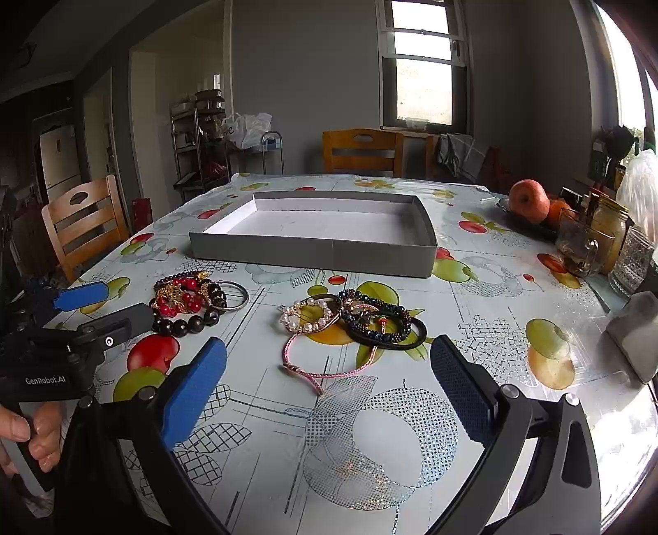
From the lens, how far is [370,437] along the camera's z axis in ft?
0.391

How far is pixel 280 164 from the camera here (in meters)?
1.384

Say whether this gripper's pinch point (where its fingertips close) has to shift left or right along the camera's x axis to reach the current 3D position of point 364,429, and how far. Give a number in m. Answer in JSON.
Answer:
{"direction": "right", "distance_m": 0.021}

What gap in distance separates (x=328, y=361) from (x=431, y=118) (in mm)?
1559

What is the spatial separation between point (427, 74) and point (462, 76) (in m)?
0.217

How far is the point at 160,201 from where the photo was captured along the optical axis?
210.6 centimetres

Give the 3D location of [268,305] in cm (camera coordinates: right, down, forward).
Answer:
(-5.2, 3.2, 22.6)

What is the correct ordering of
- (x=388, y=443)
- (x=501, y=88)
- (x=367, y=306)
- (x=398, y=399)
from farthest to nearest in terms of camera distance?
(x=501, y=88)
(x=367, y=306)
(x=398, y=399)
(x=388, y=443)

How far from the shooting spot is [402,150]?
45.45 inches

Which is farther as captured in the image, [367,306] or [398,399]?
[367,306]

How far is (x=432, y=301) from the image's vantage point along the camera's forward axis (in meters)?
0.222

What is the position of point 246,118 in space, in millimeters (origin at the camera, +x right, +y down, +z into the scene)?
(-425, -814, 1137)

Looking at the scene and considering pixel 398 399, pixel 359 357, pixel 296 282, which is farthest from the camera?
pixel 296 282

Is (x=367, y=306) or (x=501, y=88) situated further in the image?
(x=501, y=88)

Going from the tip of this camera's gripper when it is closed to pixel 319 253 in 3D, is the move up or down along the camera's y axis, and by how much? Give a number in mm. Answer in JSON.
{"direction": "up", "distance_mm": 54}

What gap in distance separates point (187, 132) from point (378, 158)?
208.2 centimetres

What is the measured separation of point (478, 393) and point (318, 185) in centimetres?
61.5

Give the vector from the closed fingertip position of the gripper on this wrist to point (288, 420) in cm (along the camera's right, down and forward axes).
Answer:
(-2.3, 5.3, 0.1)

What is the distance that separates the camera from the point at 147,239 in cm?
38.5

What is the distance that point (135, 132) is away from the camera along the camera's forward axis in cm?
155.6

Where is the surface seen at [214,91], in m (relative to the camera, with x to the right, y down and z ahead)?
(-1.213, -1.945, 2.059)

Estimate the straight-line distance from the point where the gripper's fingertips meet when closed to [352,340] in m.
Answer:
0.063

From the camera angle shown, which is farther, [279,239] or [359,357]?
[279,239]

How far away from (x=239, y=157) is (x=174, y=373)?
171.5 cm

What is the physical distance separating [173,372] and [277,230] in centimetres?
31.0

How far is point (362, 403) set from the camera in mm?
140

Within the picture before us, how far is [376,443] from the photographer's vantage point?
11.5 centimetres
